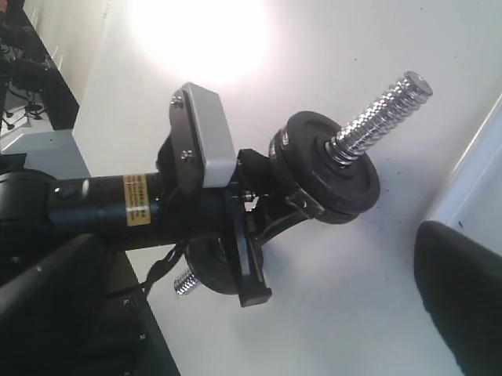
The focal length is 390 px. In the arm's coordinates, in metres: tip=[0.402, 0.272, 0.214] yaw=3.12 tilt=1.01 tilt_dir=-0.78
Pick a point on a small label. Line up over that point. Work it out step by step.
Small label: pixel (135, 183)
Spot straight below the gripper: (489, 282)
Offset right in the picture ≈ -0.157 m
Offset up in the picture ≈ 0.063 m
Picture right, in the arm's axes = (cos(yaw), sin(yaw)) = (cos(3.12), sin(3.12)) = (-1.000, 0.022)
Picture up, in the arm's axes = (-sin(yaw), cos(yaw)) = (-0.022, -1.000)
Move = offset right * picture right + offset up * picture up = -0.157 * (-1.000, 0.022) + 0.063 * (-0.022, -1.000) = (0.156, -0.066) m
Goal = tip + move = (0.402, 0.272) + (0.156, -0.066) = (0.558, 0.206) m
Distance to move = sqrt(0.156^2 + (-0.066)^2) = 0.169 m
Lined up to begin with (within 0.02 m)? 0.169 >= 0.02, so no
